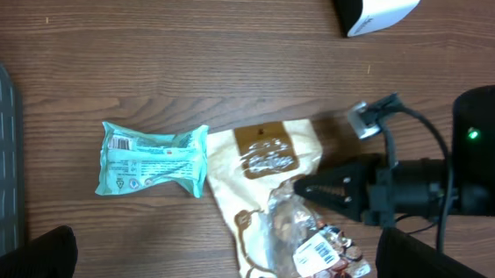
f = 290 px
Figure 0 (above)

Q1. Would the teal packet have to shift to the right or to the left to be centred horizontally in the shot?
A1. right

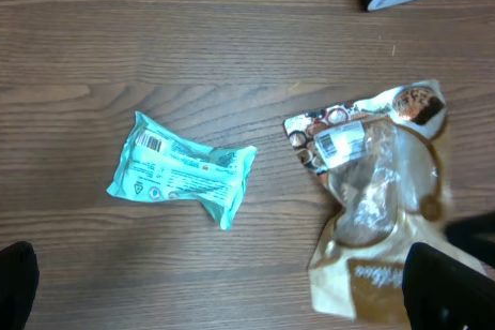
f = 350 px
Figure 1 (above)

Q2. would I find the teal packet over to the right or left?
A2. left

